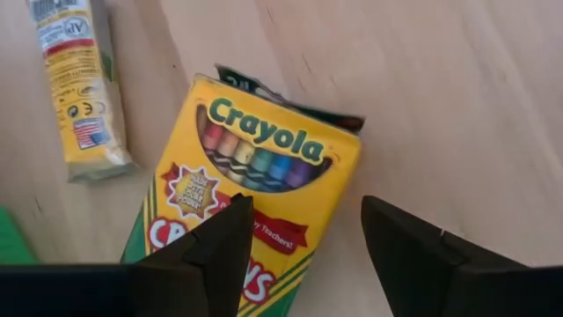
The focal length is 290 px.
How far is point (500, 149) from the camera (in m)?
0.115
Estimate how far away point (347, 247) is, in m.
0.125
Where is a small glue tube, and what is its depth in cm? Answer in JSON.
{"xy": [80, 84], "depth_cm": 13.1}
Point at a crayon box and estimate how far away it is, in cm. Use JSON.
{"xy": [251, 188], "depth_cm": 10.4}
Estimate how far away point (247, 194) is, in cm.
10.4
